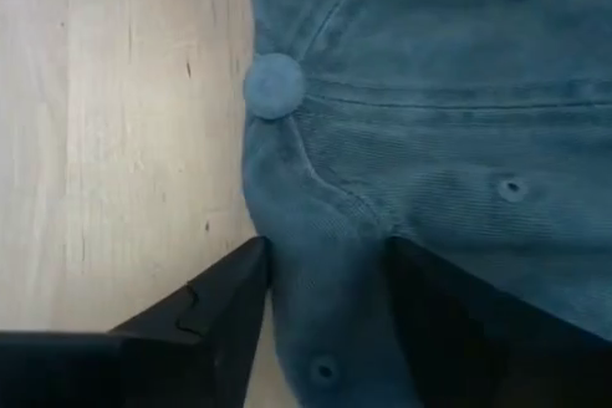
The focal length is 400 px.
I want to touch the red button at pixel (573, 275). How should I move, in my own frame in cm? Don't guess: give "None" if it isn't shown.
None

